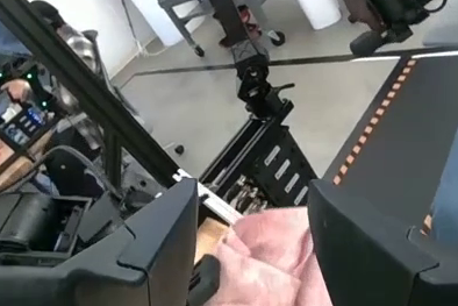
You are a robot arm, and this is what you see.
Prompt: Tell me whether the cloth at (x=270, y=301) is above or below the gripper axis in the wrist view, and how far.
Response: 0.260 m down.

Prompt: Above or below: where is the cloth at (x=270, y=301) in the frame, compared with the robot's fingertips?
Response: The cloth at (x=270, y=301) appears below the robot's fingertips in the frame.

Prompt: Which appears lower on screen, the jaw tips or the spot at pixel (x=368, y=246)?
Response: In the frame, the spot at pixel (x=368, y=246) appears lower than the jaw tips.

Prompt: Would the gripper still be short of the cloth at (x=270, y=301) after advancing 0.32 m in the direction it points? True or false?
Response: false

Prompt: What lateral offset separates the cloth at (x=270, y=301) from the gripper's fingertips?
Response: Just about 0.043 m right.

